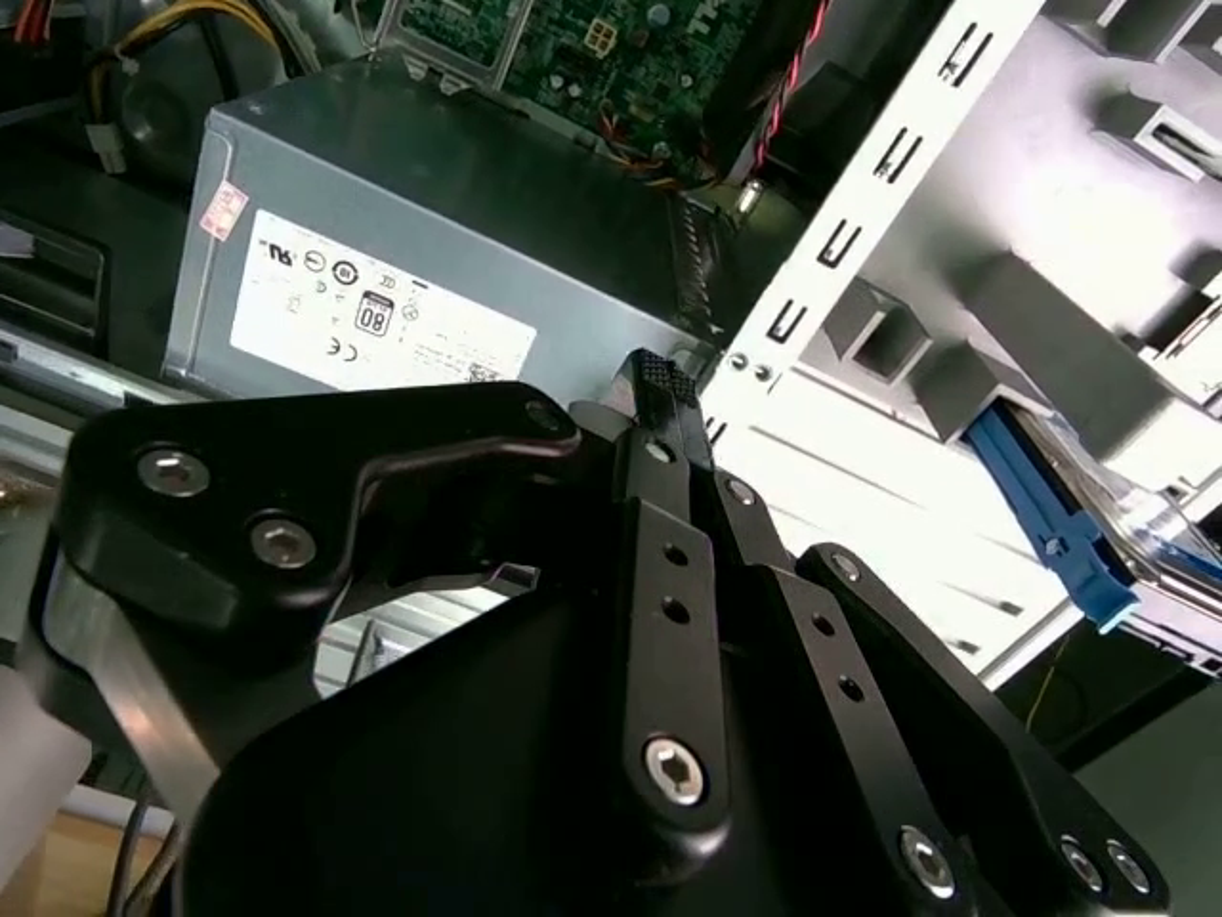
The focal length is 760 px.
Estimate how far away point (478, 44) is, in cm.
28.9
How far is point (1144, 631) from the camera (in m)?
0.266
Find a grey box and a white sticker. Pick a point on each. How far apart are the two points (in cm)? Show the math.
Grey box: pixel (455, 191), depth ≈ 20.8 cm
White sticker: pixel (329, 314), depth ≈ 20.6 cm
Offset in the image plane ≈ 4.8 cm
Depth offset = 20.8 − 20.6 = 0.2 cm
Distance = √(offset in the image plane² + depth offset²) = √(4.8² + 0.2²) = 4.8 cm
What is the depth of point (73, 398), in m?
0.214
